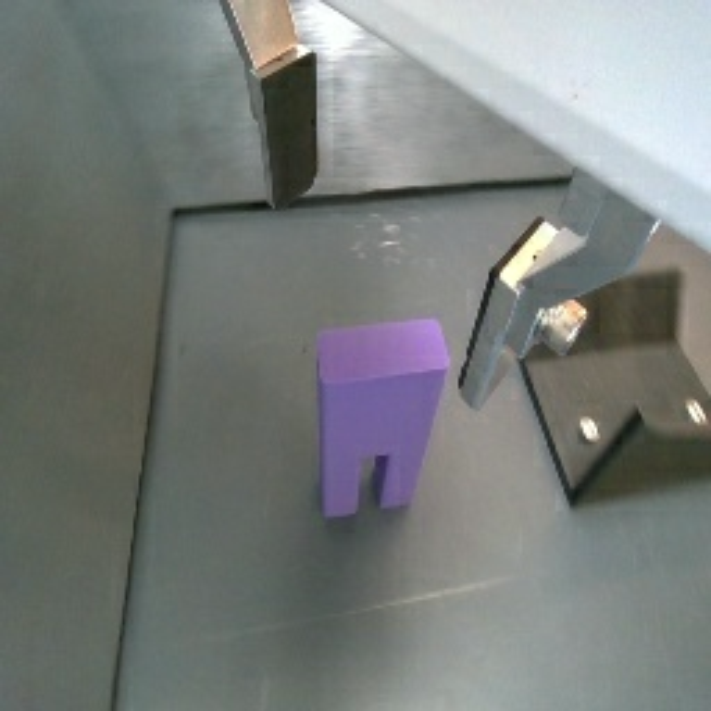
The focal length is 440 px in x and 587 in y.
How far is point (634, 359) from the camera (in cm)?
30.3
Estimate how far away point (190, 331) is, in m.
0.309
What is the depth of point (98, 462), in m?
0.231
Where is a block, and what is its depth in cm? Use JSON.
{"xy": [381, 387], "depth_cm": 17.7}
